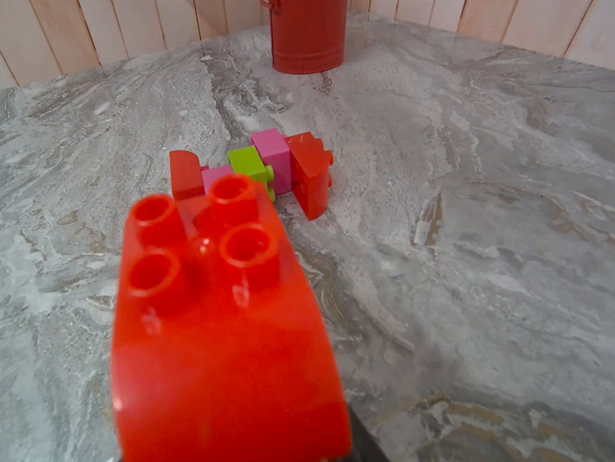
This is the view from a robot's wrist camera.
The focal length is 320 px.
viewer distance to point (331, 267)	185 millimeters
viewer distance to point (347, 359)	147 millimeters
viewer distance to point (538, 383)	145 millimeters
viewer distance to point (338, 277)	180 millimeters
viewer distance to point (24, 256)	188 millimeters
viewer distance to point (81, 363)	140 millimeters
